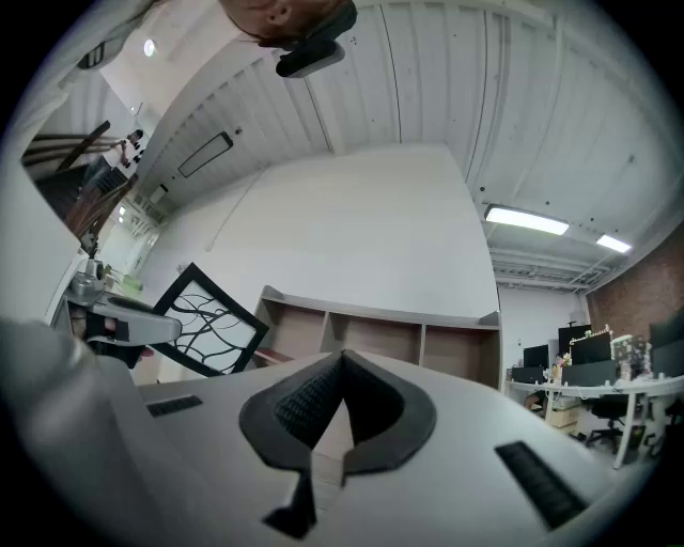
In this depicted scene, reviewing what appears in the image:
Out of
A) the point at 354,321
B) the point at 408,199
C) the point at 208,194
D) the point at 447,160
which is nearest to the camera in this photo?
the point at 354,321

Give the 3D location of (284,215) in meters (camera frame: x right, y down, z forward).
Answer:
(-0.436, -0.423, 1.121)

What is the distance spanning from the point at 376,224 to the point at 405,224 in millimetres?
160

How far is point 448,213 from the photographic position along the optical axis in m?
0.81

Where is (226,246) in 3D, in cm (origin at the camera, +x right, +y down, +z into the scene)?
(-96.1, -21.2, 114.1)

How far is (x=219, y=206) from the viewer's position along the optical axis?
1.58m

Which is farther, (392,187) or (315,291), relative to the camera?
(392,187)

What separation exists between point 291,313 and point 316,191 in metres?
0.94

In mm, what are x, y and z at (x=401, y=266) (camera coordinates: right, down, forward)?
(269, -26, 727)

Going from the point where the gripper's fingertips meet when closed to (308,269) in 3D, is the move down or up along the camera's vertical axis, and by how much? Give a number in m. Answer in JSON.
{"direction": "up", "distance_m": 0.066}

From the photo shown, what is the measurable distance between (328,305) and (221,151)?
6.590ft

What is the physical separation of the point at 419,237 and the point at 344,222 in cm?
43.5

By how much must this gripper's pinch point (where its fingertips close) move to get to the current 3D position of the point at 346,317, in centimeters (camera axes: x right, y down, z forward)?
(2.0, 13.9, 55.7)

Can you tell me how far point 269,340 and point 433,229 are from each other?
0.99 meters

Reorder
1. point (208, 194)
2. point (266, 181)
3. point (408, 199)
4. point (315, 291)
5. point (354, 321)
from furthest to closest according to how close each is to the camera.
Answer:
point (208, 194) > point (266, 181) > point (408, 199) > point (315, 291) > point (354, 321)

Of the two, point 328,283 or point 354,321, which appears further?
point 328,283

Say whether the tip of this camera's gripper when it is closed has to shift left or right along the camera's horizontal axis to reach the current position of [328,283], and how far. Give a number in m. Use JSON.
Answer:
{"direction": "left", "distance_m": 0.065}

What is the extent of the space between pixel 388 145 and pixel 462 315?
1639mm

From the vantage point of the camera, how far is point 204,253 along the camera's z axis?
46.99 inches

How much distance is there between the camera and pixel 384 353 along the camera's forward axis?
22.44 inches

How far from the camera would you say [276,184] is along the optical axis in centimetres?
142.0

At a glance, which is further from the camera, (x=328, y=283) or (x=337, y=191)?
(x=337, y=191)

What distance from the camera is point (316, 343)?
25.14 inches

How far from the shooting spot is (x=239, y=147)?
60.63 inches

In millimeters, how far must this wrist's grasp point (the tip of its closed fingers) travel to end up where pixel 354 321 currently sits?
567

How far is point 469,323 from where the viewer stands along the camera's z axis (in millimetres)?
491

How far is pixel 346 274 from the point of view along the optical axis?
2.539ft
